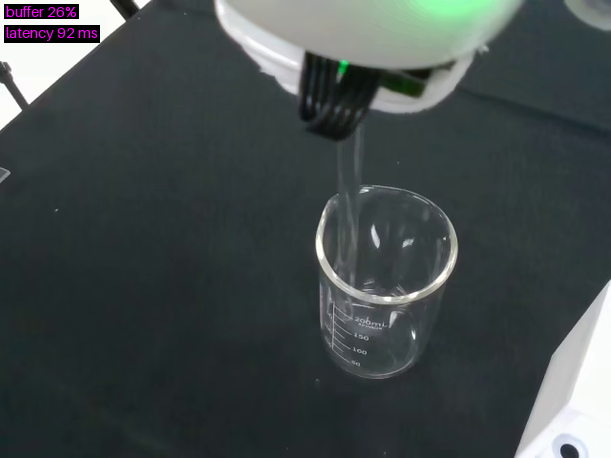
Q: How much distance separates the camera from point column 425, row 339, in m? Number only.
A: 0.330
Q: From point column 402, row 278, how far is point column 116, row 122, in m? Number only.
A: 0.275
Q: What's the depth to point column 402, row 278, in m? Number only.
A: 0.339
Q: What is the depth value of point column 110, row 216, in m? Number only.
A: 0.416
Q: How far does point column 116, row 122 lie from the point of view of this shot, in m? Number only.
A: 0.474
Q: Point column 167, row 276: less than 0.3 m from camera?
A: nope
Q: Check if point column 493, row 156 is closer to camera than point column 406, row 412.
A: nope
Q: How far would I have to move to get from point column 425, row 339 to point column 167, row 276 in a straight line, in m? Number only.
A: 0.171
